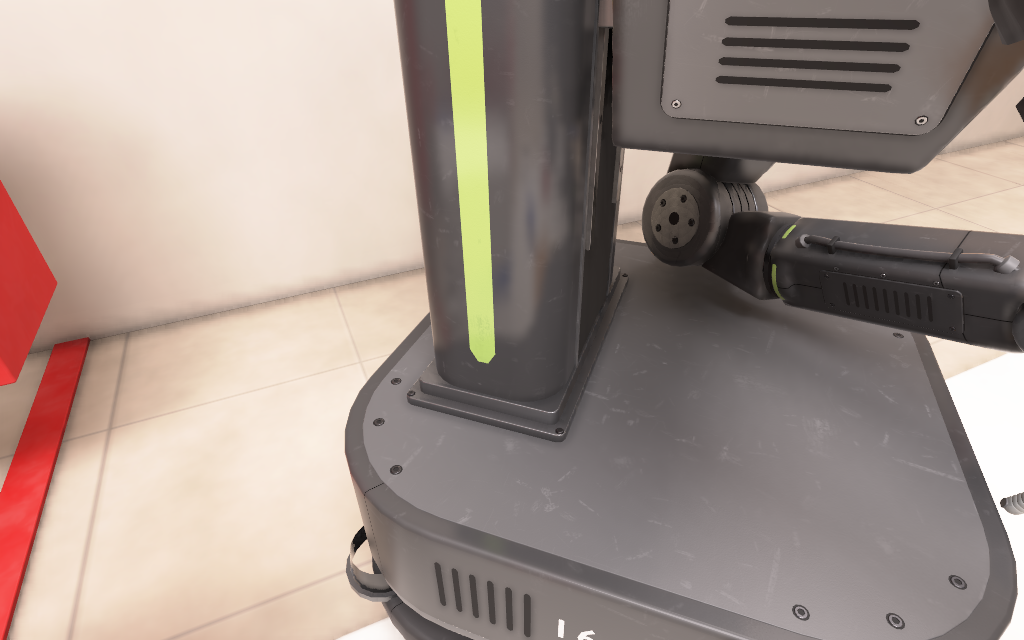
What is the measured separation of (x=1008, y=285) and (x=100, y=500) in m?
0.907

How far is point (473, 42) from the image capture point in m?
0.280

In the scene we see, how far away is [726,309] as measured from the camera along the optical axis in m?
0.538

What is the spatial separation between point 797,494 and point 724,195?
0.886 feet

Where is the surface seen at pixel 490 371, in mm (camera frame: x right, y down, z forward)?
(-15, 37, 399)

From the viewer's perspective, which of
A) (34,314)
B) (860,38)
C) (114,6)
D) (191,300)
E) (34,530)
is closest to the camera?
(860,38)

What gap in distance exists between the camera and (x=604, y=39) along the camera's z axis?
31.6 centimetres

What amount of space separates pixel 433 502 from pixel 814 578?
22.5 centimetres

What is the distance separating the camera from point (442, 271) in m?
0.367

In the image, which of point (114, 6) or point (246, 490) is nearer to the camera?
point (246, 490)

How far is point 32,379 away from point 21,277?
38.6cm

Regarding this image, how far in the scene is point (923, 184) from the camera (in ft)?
4.884

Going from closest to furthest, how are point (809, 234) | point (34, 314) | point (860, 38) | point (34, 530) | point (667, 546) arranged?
point (860, 38) → point (667, 546) → point (809, 234) → point (34, 314) → point (34, 530)

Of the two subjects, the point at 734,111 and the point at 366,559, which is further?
the point at 366,559

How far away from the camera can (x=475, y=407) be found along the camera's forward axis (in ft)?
1.375

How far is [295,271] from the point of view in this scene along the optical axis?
1.032 m

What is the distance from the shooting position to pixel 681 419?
1.363 feet

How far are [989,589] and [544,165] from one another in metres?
0.336

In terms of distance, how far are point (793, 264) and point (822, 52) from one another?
0.849 ft

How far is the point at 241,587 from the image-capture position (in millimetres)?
589

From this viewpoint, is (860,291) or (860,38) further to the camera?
(860,291)

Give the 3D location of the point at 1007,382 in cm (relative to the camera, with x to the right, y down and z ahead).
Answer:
(72.2, 9.1, 81.3)

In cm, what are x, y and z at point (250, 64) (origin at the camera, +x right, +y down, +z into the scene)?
(-39.1, -38.2, 83.4)
